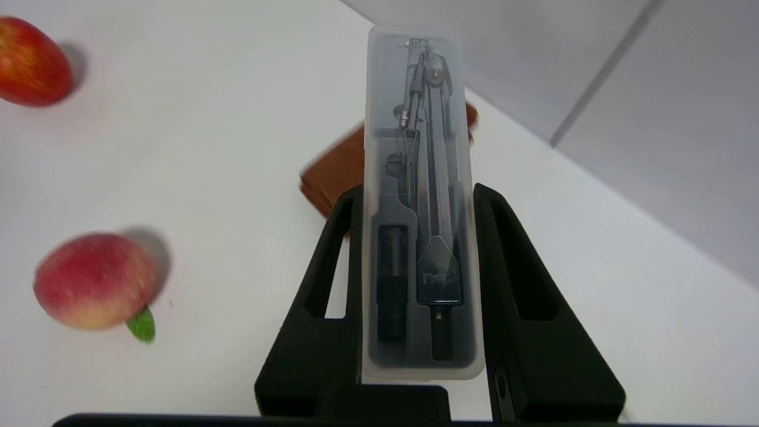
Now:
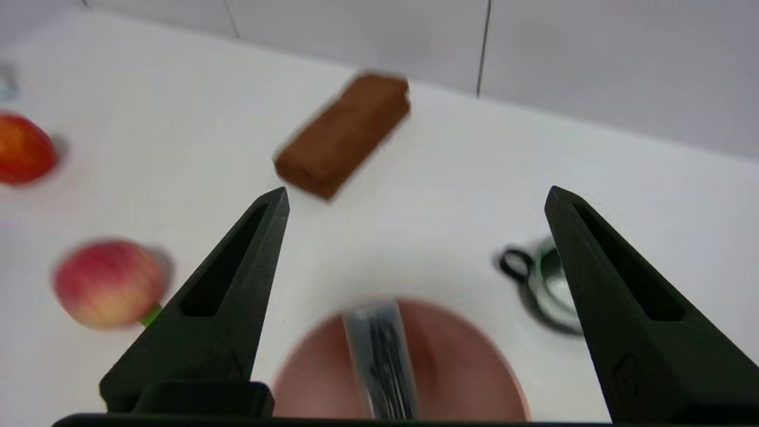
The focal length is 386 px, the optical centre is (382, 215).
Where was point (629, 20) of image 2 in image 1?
out of view
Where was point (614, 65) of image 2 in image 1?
[728, 188]
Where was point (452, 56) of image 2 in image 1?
[542, 95]
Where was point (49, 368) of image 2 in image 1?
[25, 344]
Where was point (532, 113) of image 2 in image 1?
[605, 188]
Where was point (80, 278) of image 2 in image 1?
[61, 288]
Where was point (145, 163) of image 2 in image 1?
[164, 116]
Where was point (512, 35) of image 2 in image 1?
[622, 107]
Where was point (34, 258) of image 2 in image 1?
[29, 204]
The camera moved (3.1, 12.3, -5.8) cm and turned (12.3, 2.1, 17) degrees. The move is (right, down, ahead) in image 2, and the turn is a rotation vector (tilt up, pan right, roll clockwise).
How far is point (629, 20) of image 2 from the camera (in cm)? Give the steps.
In image 1: out of view, so can't triangulate
Estimated depth ≈ 36.7 cm
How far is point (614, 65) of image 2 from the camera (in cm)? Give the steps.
In image 1: (728, 188)
Lens distortion: small
Without the rotation = (728, 188) rotated by (-12.3, -2.1, -17) degrees = (687, 176)
Shift in y = 176 - 65 = 111 px
Pixels from centre = 176 - 215 = -39 px
Depth = (focal length × move down - pixels from centre × move ahead) / shift = (386 × 12.3 - (-39) × (-5.8)) / 111 = (4747.8 - 226.2) / 111 = 4521.6 / 111 = 40.7 cm
